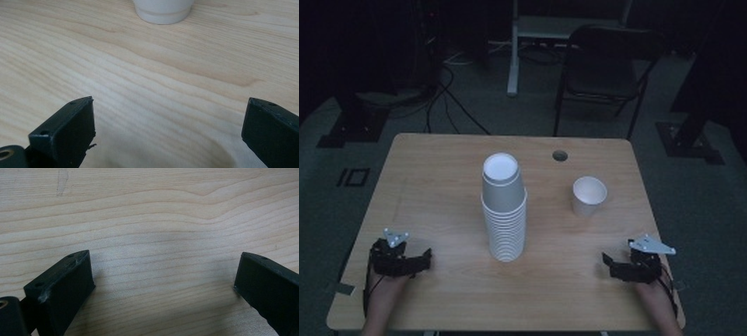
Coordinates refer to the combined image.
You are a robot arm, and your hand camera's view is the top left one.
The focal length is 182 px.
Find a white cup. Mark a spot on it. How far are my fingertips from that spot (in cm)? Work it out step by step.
Where the fingertips would meet: pixel (164, 109), depth ≈ 11.2 cm
White cup: pixel (163, 10), depth ≈ 17.3 cm
Ahead = object depth - fingertip depth = 17.3 - 11.2 = 6.1 cm
Right of the fingertips ≈ 0.4 cm
Down from the fingertips ≈ -9.1 cm
Total distance = √(ahead² + right² + down²) = √(6.1² + 0.4² + (-9.1)²) = 11.0 cm
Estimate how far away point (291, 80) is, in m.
0.143
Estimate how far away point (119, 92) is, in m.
0.138
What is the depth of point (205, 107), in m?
0.130
